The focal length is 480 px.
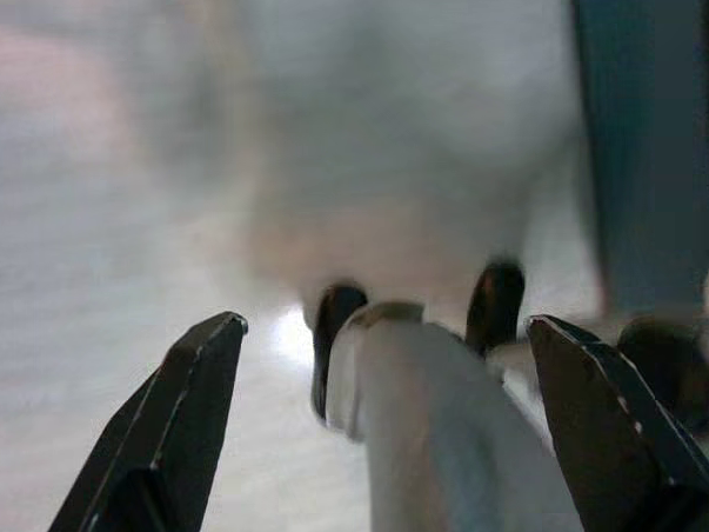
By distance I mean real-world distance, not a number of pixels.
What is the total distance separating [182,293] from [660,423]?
591mm

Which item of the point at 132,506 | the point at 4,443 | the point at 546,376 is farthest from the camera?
the point at 4,443

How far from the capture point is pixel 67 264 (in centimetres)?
59.3

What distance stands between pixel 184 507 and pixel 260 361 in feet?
1.798

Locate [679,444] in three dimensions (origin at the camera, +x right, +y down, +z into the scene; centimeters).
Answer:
(4.7, 2.6, 7.0)

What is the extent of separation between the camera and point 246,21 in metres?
0.615

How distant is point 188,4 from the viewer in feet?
1.992

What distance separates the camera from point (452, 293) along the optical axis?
0.650 m

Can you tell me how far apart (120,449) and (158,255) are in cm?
57.6

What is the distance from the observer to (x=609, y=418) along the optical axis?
0.078m

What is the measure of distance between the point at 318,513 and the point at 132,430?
617 mm

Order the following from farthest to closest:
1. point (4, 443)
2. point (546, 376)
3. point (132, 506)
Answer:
point (4, 443) → point (546, 376) → point (132, 506)

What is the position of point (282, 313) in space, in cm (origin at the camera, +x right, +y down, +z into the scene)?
(-9.1, 6.0, 61.5)

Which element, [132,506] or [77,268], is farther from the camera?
[77,268]

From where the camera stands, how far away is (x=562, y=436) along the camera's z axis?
3.79 inches

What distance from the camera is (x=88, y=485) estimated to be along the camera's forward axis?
0.065m

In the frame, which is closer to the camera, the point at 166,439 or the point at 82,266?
the point at 166,439

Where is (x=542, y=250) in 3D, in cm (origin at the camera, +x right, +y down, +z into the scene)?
(25.9, -2.2, 66.0)

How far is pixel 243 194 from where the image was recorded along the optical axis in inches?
24.38

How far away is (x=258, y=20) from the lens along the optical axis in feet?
2.020

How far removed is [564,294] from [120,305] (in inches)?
22.86

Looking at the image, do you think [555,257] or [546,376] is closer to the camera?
[546,376]
